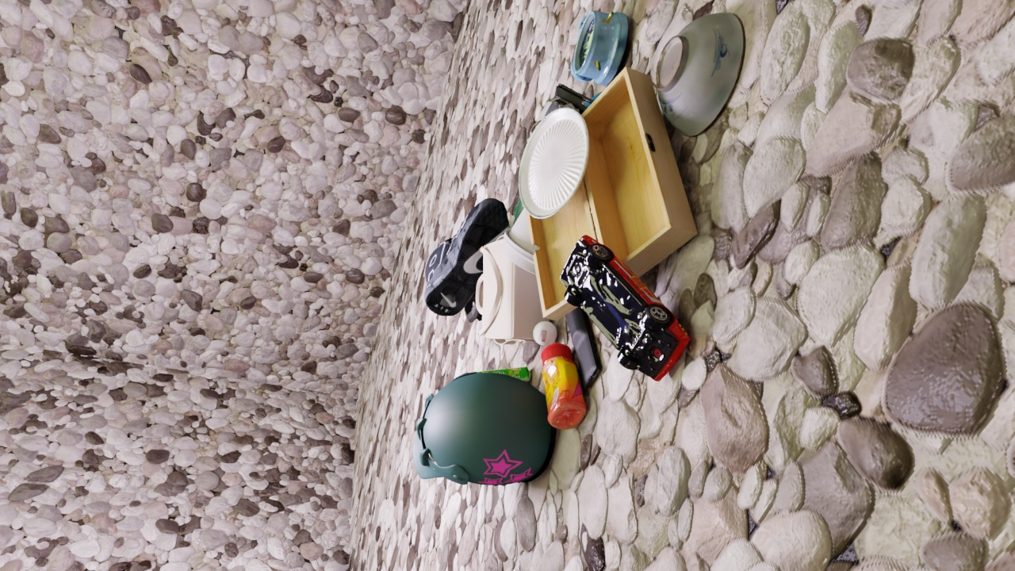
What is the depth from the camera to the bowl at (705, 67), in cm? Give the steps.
Opposite edges: (726, 12), (685, 135)
Physical size parallel to the image plane ~ 15.7 cm
Size in pixels = sqrt((726 - 685)**2 + (135 - 12)**2) = 130 px
Focal length ~ 730 px
Distance from the camera = focal length * physical size / size in pixels = 730 * 15.7 / 130 = 88.2 cm
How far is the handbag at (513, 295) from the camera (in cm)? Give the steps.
Opposite edges: (501, 236), (517, 341)
Physical size parallel to the image plane ~ 19.0 cm
Size in pixels = sqrt((517 - 501)**2 + (341 - 236)**2) = 106 px
Distance from the camera = focal length * physical size / size in pixels = 730 * 19.0 / 106 = 130.8 cm
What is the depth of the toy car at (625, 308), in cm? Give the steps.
Opposite edges: (569, 254), (674, 366)
Physical size parallel to the image plane ~ 18.1 cm
Size in pixels = sqrt((674 - 569)**2 + (366 - 254)**2) = 154 px
Distance from the camera = focal length * physical size / size in pixels = 730 * 18.1 / 154 = 85.8 cm
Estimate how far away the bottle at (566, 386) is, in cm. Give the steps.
Opposite edges: (558, 342), (569, 428)
Physical size parallel to the image plane ~ 12.9 cm
Size in pixels = sqrt((569 - 558)**2 + (428 - 342)**2) = 87 px
Distance from the camera = focal length * physical size / size in pixels = 730 * 12.9 / 87 = 108.2 cm
